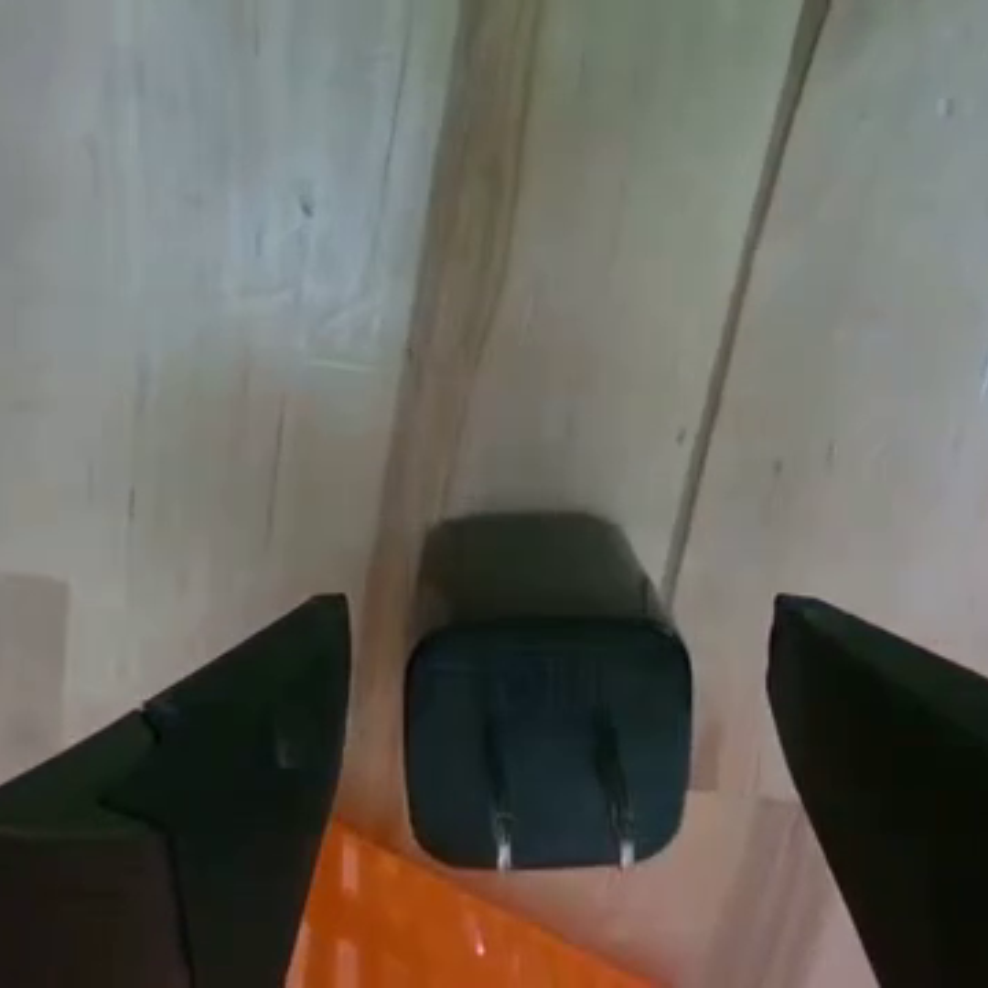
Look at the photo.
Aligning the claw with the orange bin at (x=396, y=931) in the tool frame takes 25 millimeters to the left and 57 millimeters down.
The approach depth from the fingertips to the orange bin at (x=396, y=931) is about 8 millimeters.
